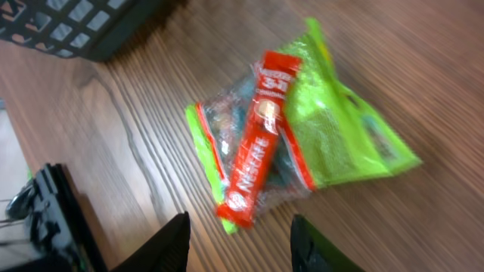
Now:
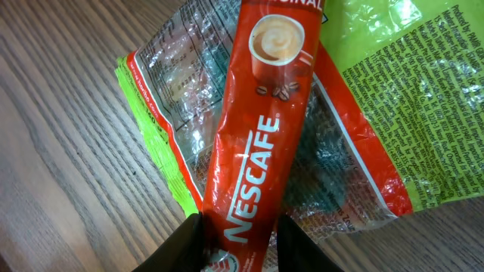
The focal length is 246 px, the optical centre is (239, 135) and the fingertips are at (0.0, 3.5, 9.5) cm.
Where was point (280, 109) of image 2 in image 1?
[267, 136]
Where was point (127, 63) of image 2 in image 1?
[195, 107]
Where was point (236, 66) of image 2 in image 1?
[246, 118]
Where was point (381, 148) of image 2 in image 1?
[304, 159]
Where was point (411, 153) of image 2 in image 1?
[316, 162]
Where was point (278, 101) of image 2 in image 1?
[267, 133]
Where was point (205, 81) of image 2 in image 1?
[234, 122]
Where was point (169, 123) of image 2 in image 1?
[213, 138]
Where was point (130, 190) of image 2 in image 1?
[182, 173]
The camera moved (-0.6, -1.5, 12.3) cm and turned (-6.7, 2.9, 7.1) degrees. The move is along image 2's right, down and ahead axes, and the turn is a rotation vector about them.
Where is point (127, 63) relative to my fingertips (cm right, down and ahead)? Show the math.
Match in image 1: (195, 107)
Lens distortion: small
Without the rotation = (195, 107) rotated by (6.7, -2.9, -7.1) degrees = (176, 84)
Shift in x = 176 − 127 = 49 px
Pixels from centre = 176 − 239 = -63 px
Depth = (focal length × move right − pixels from centre × move ahead) / shift = (246 × (-0.6) − (-63) × 12.3) / 49 = (-147.6 − (-774.9)) / 49 = 627.3 / 49 = 12.8 cm
Right of the camera = (x − centre x) × depth / focal length = (127 − 239) × 12.8 / 246 = -5.8 cm
Down from the camera = (y − centre y) × depth / focal length = (63 − 135) × 12.8 / 246 = -3.7 cm
From the fingertips = (right, down, depth) − fingertips = (-5.8, -3.7, 12.8) − (0.0, 3.5, 9.5) = (-5.8, -7.2, 3.3) cm
Between the fingers? no
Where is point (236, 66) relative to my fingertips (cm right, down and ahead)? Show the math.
Match in image 1: (246, 118)
Lens distortion: small
Without the rotation = (246, 118) rotated by (6.7, -2.9, -7.1) degrees = (230, 89)
Shift in y = 89 − 66 = 23 px
Pixels from centre = 89 − 135 = -46 px
Depth = (focal length × move down − pixels from centre × move ahead) / shift = (246 × (-1.5) − (-46) × 12.3) / 23 = (-369 − (-565.8)) / 23 = 196.8 / 23 = 8.6 cm
Right of the camera = (x − centre x) × depth / focal length = (236 − 239) × 8.6 / 246 = -0.1 cm
Down from the camera = (y − centre y) × depth / focal length = (66 − 135) × 8.6 / 246 = -2.4 cm
From the fingertips = (right, down, depth) − fingertips = (-0.1, -2.4, 8.6) − (0.0, 3.5, 9.5) = (-0.1, -5.9, -0.9) cm
Between the fingers? no
